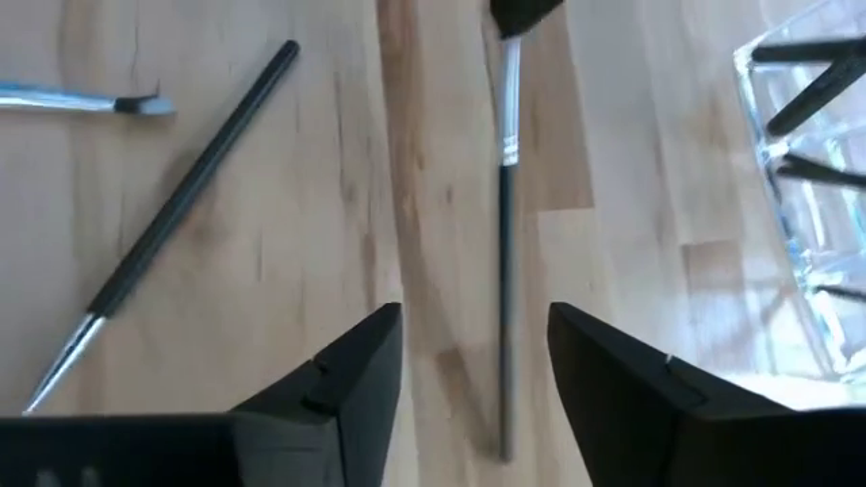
> If this image were split down the middle into two tiles, which tile would lack the dark handle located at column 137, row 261, left or right?
right
> If the image gets a direction arrow showing which way the gripper must move to reach the dark handle, does it point left or right?
left
